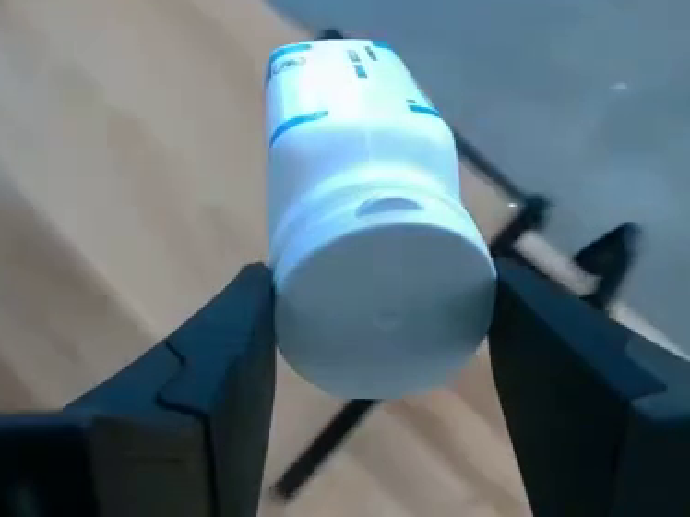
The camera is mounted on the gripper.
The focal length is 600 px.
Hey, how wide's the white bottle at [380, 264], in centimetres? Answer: About 3.4 centimetres across.
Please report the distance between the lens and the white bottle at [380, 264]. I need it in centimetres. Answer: Approximately 9.4 centimetres.
